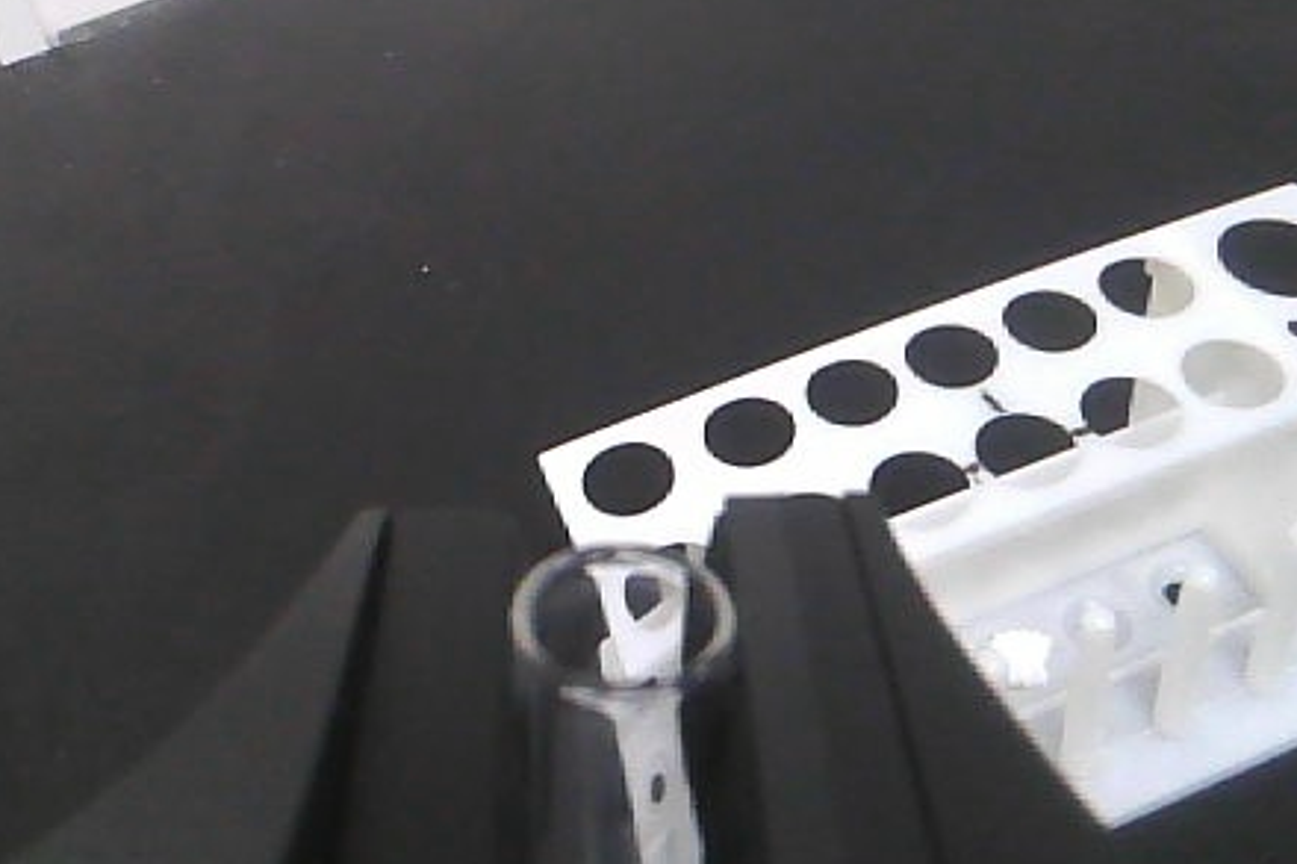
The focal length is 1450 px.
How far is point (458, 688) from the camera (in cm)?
9.4
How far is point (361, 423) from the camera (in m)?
0.509
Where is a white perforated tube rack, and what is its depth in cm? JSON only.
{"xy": [1027, 458], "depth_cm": 35.3}
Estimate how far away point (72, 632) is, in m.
0.458
